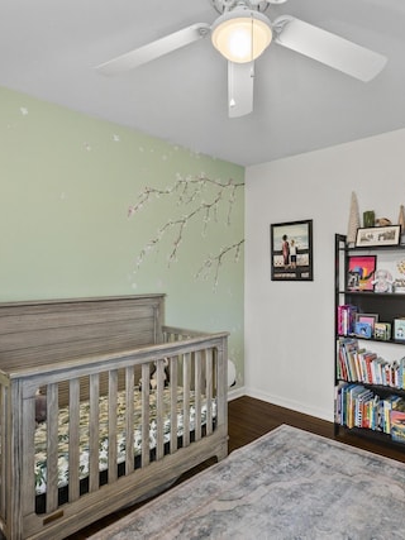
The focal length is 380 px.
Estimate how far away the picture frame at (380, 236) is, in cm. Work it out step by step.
Edges: (355, 237), (400, 235)
Actual size ≈ 33.0 cm
Size in pixels = sqrt((400 - 355)^2 + (237 - 235)^2) = 45 px
Depth = focal length * actual size / size in pixels = 380 * 33.0 / 45 = 278.7 cm
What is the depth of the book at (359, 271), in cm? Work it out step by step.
Edges: (361, 255), (361, 291)
Actual size ≈ 28.0 cm
Size in pixels = 291 - 255 = 36 px
Depth = focal length * actual size / size in pixels = 380 * 28.0 / 36 = 295.6 cm
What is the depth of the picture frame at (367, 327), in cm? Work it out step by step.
Edges: (366, 313), (366, 338)
Actual size ≈ 18.8 cm
Size in pixels = 338 - 313 = 25 px
Depth = focal length * actual size / size in pixels = 380 * 18.8 / 25 = 285.8 cm
